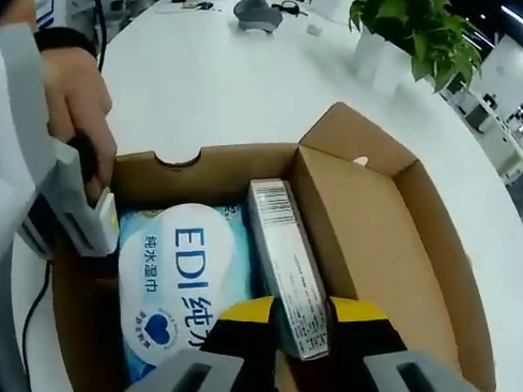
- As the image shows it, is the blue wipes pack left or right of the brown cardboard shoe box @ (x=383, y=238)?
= left
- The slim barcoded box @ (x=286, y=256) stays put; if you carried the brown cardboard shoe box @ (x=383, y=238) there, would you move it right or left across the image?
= left
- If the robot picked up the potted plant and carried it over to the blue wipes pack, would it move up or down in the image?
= down
